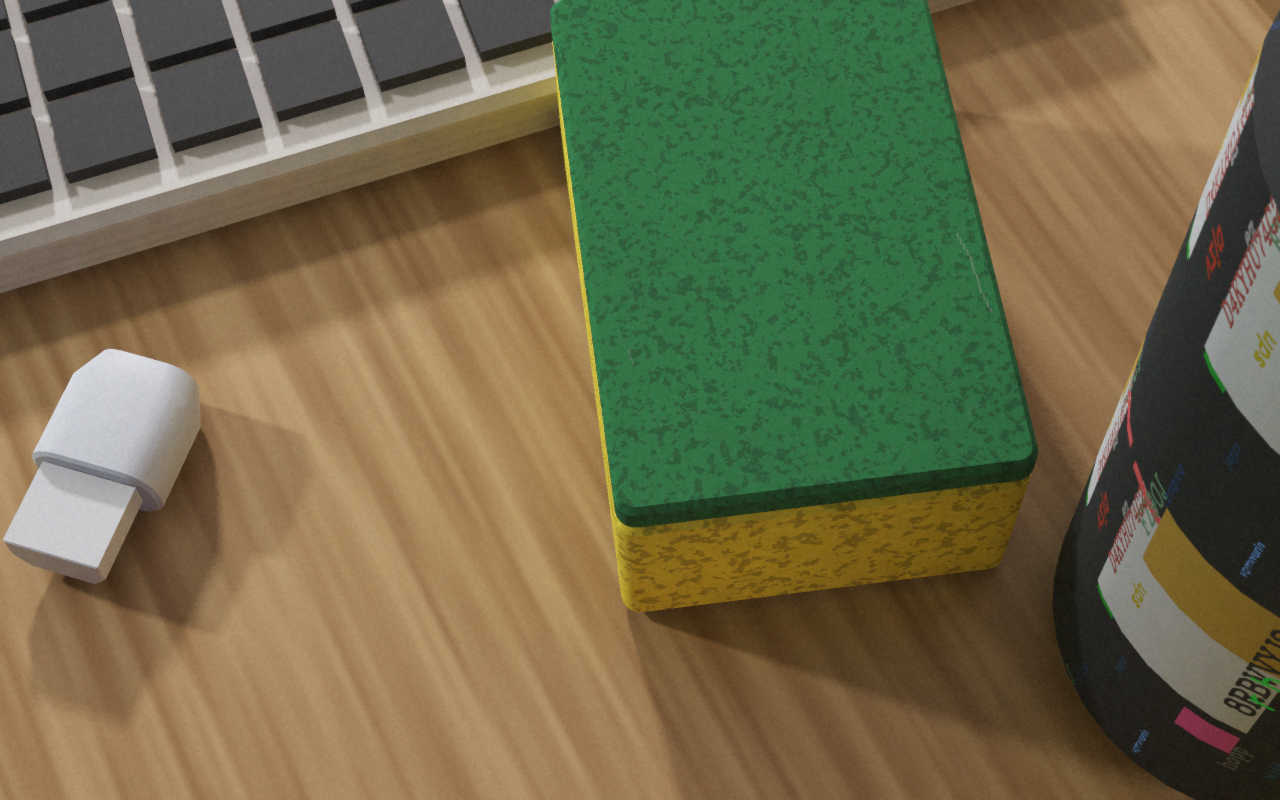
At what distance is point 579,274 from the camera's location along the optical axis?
1.148 feet

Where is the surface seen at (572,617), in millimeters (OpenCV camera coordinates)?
(-11, 35, 323)

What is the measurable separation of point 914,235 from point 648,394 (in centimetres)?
5.0

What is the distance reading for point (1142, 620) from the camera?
0.895 ft

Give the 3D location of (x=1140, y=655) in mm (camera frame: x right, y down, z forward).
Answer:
(70, 36, 279)

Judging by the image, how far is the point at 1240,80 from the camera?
0.372m

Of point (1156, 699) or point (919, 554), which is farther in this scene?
point (919, 554)

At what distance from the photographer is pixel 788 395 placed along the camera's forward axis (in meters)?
0.297

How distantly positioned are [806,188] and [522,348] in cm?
6.2

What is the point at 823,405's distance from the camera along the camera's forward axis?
296 mm

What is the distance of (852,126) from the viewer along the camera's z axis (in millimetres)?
320

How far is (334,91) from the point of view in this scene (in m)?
0.354

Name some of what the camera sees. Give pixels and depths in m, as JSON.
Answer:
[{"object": "plug", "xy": [104, 462], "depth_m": 0.323}]

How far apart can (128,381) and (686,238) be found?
3.81 inches

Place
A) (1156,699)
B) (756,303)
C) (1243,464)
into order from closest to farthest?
1. (1243,464)
2. (1156,699)
3. (756,303)

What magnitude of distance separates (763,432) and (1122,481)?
0.055 m

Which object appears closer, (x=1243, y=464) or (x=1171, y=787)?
(x=1243, y=464)

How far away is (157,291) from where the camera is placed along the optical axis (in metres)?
0.355
